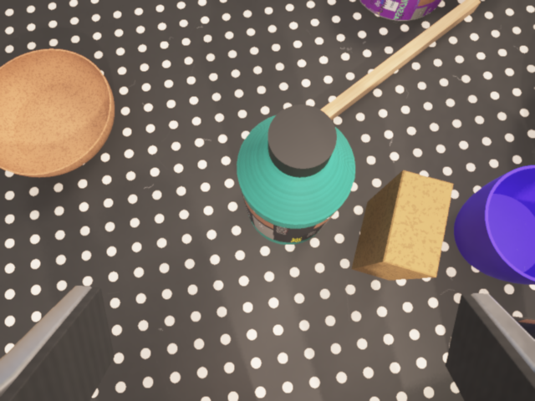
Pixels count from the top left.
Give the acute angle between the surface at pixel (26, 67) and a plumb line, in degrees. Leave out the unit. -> 20
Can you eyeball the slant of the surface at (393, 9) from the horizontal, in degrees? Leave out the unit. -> 90
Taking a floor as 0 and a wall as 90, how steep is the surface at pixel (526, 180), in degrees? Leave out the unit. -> 86
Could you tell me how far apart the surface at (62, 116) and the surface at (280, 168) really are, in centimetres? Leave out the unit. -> 23.0
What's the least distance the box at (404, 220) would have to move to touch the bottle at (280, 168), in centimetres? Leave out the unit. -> 2.7
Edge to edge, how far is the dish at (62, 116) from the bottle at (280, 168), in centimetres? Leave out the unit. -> 11.4
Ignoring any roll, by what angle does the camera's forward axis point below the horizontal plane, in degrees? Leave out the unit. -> 76
